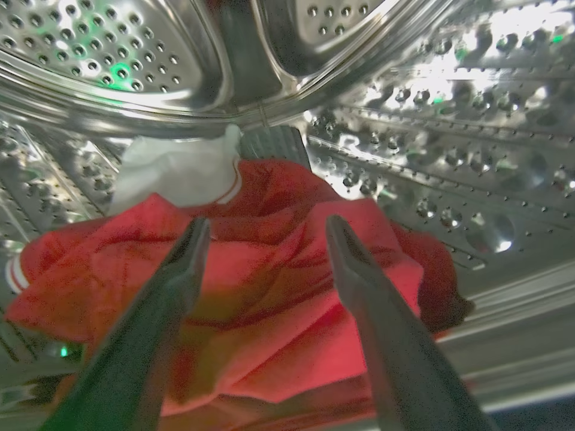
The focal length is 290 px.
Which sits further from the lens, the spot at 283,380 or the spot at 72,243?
spot at 72,243

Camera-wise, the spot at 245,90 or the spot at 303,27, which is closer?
spot at 303,27

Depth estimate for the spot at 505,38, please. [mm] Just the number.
236

